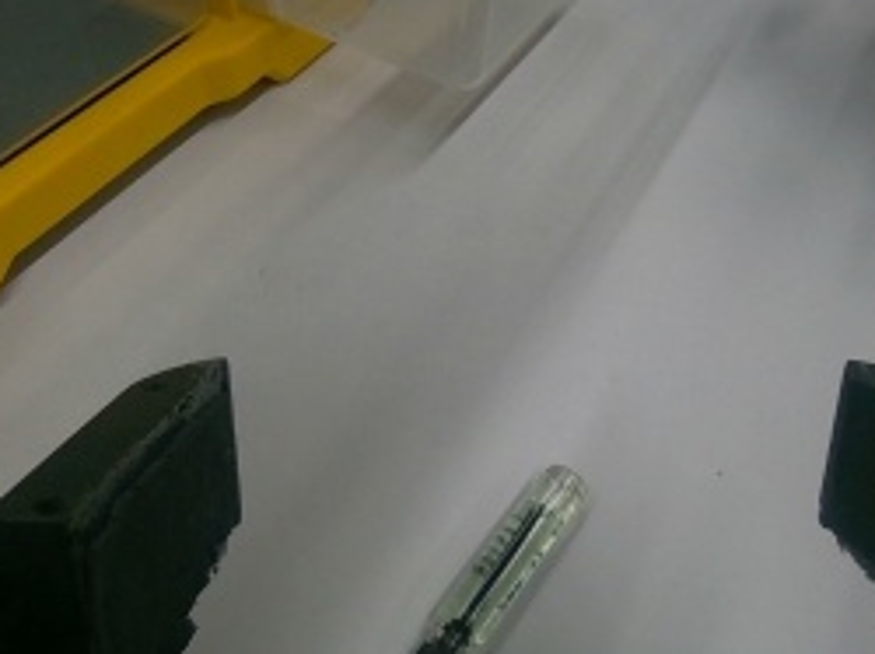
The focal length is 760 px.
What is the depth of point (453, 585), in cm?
15.0
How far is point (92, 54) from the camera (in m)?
0.196
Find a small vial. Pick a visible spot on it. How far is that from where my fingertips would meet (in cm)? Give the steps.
Where the fingertips would meet: at (530, 404), depth ≈ 11.4 cm
Small vial: at (530, 536), depth ≈ 15.5 cm
Ahead = object depth - fingertip depth = 15.5 - 11.4 = 4.1 cm
Right of the fingertips ≈ 0.4 cm
Down from the fingertips ≈ 3.0 cm
Total distance = √(ahead² + right² + down²) = √(4.1² + 0.4² + 3.0²) = 5.1 cm
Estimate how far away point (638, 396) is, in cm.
18.8
